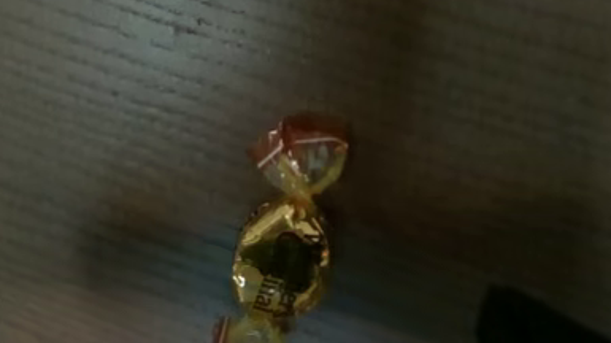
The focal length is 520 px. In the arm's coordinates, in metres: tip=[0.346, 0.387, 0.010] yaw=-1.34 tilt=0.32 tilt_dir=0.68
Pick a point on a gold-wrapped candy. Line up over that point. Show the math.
Gold-wrapped candy: pixel (283, 253)
Going straight down, the gripper lands at: (248, 269)
Gap right in the image: about 0.007 m
Gap up in the image: about 0.003 m
Image right, in the arm's axes = (cos(yaw), sin(yaw)) = (cos(-1.34), sin(-1.34)) = (0.229, -0.973)
Image up, in the arm's axes = (-sin(yaw), cos(yaw)) = (0.973, 0.229)
Move = gap right * image right + gap up * image up = 0.007 * (0.229, -0.973) + 0.003 * (0.973, 0.229) = (0.005, -0.006) m
Goal = tip + move = (0.346, 0.387) + (0.005, -0.006) = (0.351, 0.381) m
Distance to move = sqrt(0.005^2 + (-0.006)^2) = 0.008 m
Lined up before the move (within 0.02 m)? 0.008 < 0.02, so yes
